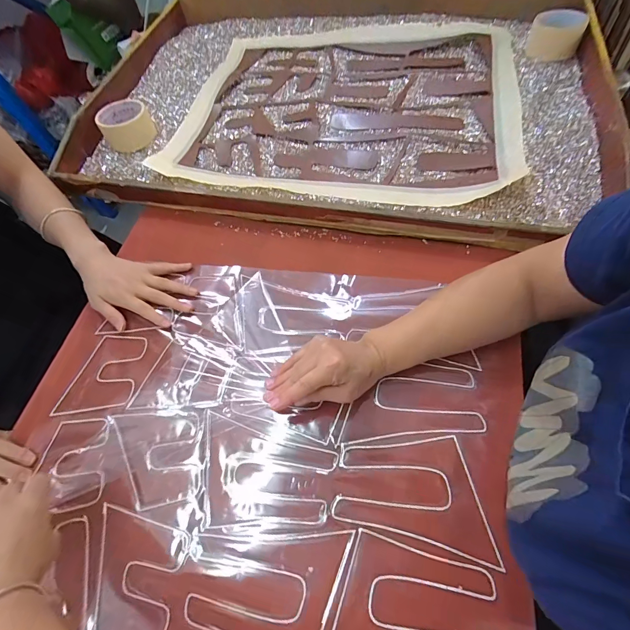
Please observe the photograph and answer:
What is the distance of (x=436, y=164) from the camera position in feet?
1.862

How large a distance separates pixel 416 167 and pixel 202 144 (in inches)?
15.43

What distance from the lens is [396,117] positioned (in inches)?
24.23

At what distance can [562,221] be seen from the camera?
0.494m

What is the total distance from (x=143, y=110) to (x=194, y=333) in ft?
1.524

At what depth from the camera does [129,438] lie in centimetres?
41.3

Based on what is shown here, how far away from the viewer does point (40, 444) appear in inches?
16.56

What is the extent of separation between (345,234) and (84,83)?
5.061ft

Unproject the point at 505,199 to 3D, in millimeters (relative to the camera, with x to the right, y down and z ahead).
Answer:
(279, -171, 514)

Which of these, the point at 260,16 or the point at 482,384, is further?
the point at 260,16

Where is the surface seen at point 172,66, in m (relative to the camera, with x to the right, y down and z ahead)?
(-0.327, -0.570, 0.778)

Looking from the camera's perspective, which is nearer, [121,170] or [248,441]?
[248,441]

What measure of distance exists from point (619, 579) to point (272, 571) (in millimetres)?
285

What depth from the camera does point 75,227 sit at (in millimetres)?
530

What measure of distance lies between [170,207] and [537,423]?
591 mm

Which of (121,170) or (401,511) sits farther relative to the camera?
(121,170)

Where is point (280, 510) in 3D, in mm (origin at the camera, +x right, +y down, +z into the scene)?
(-36, 204, 372)

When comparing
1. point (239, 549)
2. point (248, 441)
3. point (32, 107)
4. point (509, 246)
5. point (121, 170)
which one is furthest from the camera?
point (32, 107)

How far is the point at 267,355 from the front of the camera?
1.489 ft

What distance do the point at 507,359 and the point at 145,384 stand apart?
44.1 centimetres

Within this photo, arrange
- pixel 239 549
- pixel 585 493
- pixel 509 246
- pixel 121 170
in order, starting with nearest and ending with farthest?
pixel 585 493 < pixel 239 549 < pixel 509 246 < pixel 121 170

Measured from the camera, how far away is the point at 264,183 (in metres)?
0.561

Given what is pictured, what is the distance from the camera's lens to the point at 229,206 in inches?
21.85
